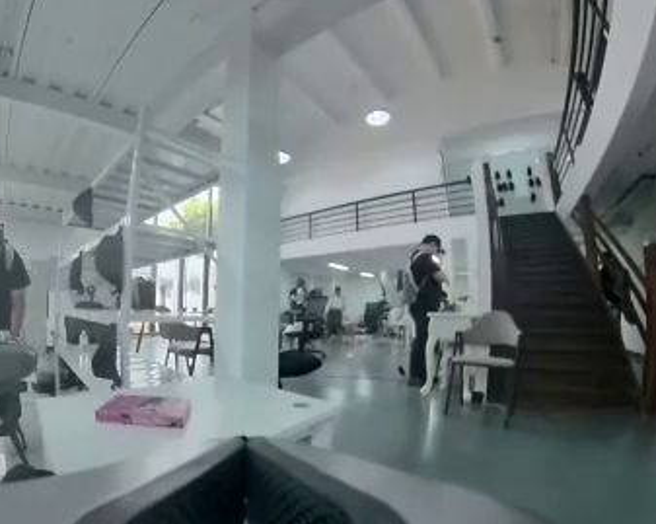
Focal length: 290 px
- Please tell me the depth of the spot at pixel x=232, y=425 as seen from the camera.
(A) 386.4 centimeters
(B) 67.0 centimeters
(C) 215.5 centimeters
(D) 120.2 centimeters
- B
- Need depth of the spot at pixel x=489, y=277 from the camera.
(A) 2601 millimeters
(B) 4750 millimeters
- A
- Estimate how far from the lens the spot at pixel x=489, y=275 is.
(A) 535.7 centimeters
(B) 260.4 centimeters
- B
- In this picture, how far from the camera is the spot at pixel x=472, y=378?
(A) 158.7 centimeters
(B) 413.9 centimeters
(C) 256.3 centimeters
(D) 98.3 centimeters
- C
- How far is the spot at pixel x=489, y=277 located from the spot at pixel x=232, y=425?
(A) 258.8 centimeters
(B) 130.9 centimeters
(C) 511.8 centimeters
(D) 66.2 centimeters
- A
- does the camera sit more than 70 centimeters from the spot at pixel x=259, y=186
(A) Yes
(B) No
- A
